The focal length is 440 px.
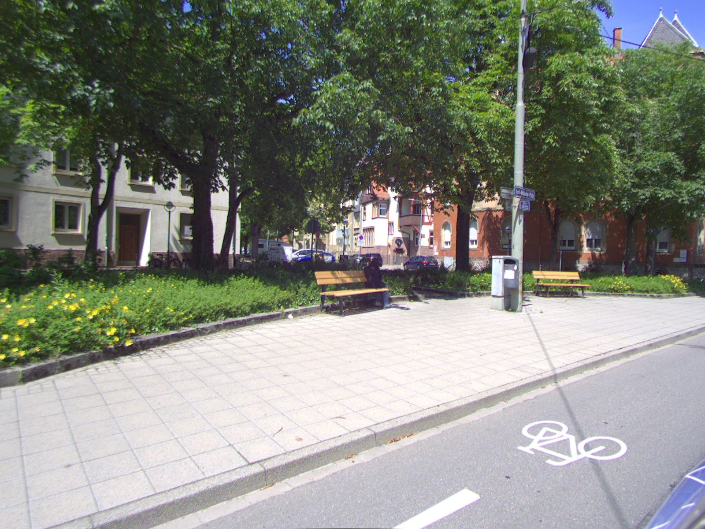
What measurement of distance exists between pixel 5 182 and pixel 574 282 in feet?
82.7

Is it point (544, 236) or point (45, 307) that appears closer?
point (45, 307)

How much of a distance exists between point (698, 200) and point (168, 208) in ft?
88.8

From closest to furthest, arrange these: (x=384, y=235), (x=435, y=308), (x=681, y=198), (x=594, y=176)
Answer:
(x=435, y=308) → (x=594, y=176) → (x=681, y=198) → (x=384, y=235)

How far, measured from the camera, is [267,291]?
845 cm

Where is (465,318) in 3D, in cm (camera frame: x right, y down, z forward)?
(234, 108, 908)

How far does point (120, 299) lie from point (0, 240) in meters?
19.8

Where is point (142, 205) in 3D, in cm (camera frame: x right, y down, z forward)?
(-1248, -335, 2584)

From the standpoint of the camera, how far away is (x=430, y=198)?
1699 centimetres

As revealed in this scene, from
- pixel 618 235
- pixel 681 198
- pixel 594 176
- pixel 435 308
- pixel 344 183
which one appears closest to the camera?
pixel 435 308

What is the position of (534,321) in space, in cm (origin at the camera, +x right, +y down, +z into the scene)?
(382, 115, 924)

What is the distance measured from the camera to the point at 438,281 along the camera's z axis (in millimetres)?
16111

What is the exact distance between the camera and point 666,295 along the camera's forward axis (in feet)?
53.9

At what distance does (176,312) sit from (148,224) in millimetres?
22353

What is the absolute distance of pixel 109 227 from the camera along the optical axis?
24580 millimetres

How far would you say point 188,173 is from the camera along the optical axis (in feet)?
37.3

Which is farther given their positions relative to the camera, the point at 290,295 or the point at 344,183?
the point at 344,183

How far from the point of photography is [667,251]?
33.8 metres

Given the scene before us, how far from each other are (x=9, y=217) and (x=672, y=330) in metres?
26.5

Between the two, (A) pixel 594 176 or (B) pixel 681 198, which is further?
(B) pixel 681 198

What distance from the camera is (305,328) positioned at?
7172 millimetres

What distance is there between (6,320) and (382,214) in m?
57.3

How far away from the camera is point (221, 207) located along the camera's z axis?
95.4 ft
